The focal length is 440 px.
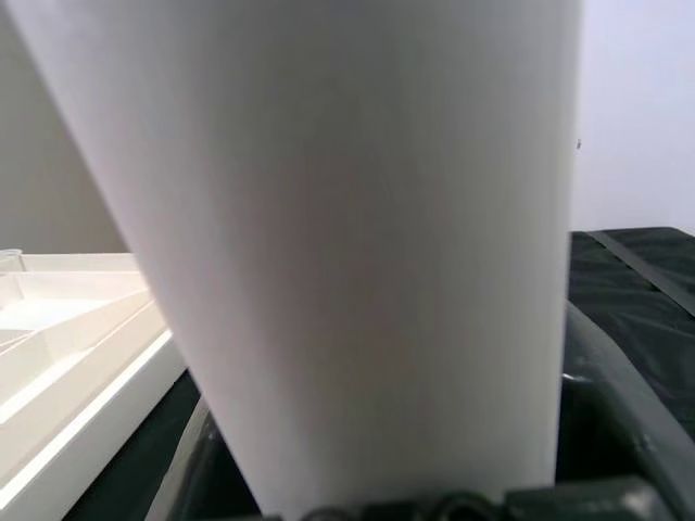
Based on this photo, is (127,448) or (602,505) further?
(127,448)

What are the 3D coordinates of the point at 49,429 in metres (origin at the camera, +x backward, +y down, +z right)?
(-0.245, 0.097, -0.167)

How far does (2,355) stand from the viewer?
0.31m

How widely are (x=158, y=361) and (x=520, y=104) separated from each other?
1.041ft

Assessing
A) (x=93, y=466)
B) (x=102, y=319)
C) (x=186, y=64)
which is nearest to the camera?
(x=186, y=64)

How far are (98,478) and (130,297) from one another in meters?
0.18

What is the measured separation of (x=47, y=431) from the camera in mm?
244

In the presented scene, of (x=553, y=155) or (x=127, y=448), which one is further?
(x=127, y=448)

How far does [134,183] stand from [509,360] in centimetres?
5.2

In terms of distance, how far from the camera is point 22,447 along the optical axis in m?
0.23

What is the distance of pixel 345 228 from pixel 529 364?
0.03m

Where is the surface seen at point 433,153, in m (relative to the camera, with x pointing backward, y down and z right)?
(-0.047, -0.011, 0.009)

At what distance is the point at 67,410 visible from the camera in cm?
26.3

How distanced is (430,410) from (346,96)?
0.04 m

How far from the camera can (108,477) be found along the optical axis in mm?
226

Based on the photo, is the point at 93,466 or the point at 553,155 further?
the point at 93,466

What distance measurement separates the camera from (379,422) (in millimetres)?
61

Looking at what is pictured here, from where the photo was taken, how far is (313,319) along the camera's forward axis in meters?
0.05

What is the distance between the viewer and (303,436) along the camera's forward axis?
6.3cm

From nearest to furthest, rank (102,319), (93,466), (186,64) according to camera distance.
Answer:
(186,64)
(93,466)
(102,319)

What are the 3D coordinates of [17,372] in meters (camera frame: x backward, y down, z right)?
(-0.312, 0.083, -0.235)

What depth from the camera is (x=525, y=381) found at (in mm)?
62
